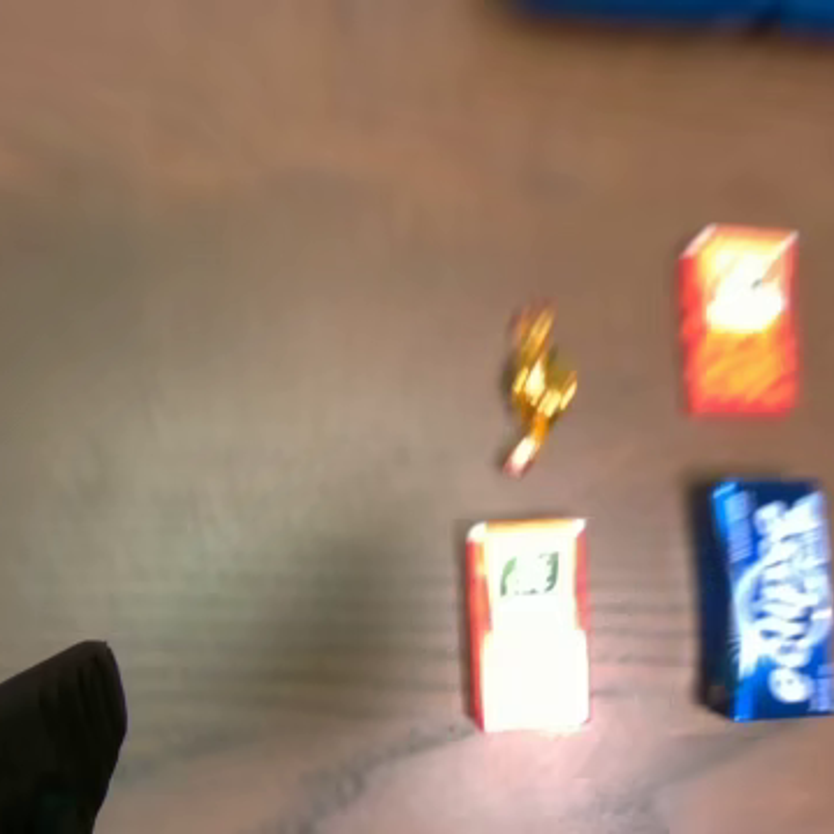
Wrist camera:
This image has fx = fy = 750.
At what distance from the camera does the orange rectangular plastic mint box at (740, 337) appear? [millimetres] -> Relative to the camera, the orange rectangular plastic mint box at (740, 337) sits at a depth of 277 mm.
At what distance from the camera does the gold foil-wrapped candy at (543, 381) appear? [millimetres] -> Relative to the camera, the gold foil-wrapped candy at (543, 381) sits at a depth of 263 mm.
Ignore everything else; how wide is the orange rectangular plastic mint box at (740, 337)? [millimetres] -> Measured across, the orange rectangular plastic mint box at (740, 337) comes to 44 mm.
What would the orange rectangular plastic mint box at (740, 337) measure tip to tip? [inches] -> Physically, the orange rectangular plastic mint box at (740, 337) is about 2.9 in in length.
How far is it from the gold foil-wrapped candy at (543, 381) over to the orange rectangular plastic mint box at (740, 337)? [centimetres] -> The segment joining the gold foil-wrapped candy at (543, 381) and the orange rectangular plastic mint box at (740, 337) has a length of 7.7 cm.
